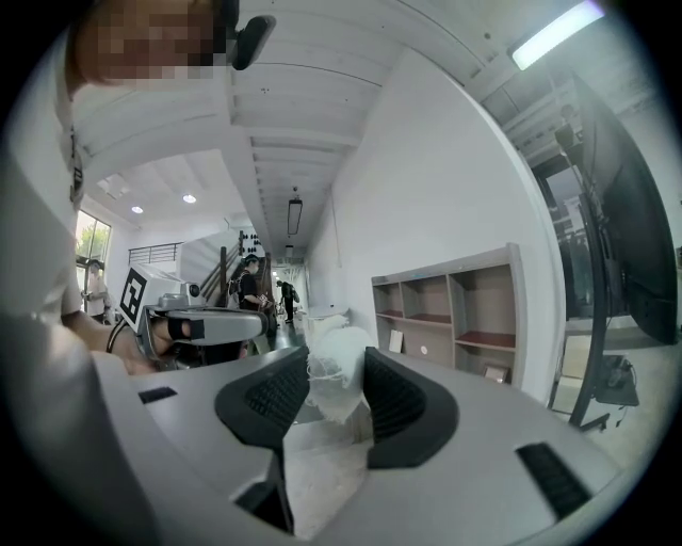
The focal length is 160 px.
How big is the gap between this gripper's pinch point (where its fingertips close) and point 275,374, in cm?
4.7

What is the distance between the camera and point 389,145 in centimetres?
104.8

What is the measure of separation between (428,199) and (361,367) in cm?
94.7

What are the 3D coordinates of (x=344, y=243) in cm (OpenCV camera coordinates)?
(0.5, -28.6, 207.6)

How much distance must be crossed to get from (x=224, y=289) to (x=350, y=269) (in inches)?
163.19

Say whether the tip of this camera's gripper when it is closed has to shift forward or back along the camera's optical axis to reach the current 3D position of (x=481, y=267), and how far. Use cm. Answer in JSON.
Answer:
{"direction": "forward", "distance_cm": 36.8}

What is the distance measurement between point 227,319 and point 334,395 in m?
0.116

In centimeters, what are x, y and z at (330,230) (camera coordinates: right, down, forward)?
(-22.0, -57.1, 260.0)

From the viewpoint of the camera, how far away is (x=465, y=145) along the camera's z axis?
0.535 m

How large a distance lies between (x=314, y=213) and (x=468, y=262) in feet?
10.316

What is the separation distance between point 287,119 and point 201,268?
362.7 cm

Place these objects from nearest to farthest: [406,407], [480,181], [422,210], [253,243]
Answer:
1. [406,407]
2. [480,181]
3. [422,210]
4. [253,243]

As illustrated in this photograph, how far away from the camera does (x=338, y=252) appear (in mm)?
2321

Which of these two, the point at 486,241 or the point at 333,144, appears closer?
the point at 486,241

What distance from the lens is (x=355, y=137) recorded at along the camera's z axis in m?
1.403

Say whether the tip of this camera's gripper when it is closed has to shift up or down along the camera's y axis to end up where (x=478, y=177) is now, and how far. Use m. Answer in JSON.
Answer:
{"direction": "up", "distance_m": 0.430}

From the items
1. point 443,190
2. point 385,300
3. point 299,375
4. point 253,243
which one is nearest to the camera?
point 299,375

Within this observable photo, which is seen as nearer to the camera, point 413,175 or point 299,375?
point 299,375

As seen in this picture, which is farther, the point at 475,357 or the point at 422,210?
the point at 422,210

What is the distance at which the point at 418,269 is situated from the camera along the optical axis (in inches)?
36.33

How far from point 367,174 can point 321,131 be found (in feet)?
2.039

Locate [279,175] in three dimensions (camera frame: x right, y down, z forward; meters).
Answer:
(-0.929, -1.299, 2.057)

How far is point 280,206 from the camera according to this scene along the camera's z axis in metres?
2.845

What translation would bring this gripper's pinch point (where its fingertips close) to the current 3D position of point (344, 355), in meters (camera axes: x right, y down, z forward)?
(0.007, 0.004, -0.012)

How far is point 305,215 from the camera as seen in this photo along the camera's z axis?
334.0 cm

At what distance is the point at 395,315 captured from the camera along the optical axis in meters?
1.022

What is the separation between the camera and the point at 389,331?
1.174 meters
